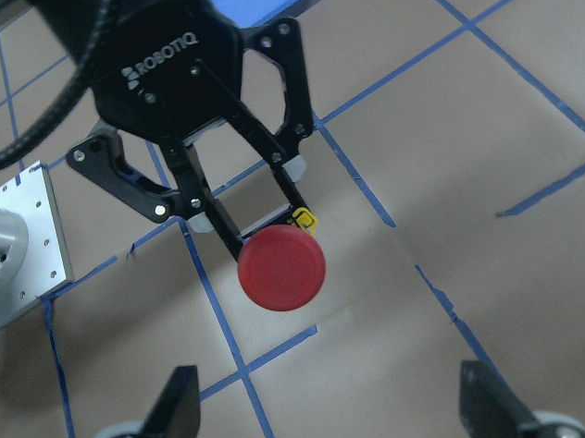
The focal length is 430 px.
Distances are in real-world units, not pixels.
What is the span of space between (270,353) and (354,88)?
0.37 meters

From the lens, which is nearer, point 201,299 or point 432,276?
point 432,276

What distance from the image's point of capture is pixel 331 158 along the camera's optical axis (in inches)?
22.33

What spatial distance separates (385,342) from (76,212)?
0.51 metres

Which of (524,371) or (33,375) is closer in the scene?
(524,371)

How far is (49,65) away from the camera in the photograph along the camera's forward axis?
2.796 feet

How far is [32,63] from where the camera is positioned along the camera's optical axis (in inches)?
34.39

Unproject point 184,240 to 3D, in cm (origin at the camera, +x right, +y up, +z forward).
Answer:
(-14.9, -3.0, 59.4)

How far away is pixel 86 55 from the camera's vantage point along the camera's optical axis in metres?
0.17

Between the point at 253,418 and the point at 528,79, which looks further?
the point at 528,79

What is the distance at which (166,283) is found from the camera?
57.9 cm

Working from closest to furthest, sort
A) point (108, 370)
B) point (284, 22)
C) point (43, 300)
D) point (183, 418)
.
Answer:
point (183, 418) < point (284, 22) < point (108, 370) < point (43, 300)

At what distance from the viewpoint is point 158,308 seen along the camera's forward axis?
0.57 m

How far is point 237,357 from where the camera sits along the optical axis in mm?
510

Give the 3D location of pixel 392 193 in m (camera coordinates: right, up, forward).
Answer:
(0.121, 0.031, 0.523)

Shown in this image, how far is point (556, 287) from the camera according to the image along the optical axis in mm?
431

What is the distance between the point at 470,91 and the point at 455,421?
383mm

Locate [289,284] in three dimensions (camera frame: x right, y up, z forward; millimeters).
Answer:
(-1, -28, 184)

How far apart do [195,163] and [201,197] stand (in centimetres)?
1.8

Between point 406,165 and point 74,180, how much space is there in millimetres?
530

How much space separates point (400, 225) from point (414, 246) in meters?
0.03

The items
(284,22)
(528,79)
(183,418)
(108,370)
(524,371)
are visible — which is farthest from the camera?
(108,370)

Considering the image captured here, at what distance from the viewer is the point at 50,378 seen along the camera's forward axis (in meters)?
0.58
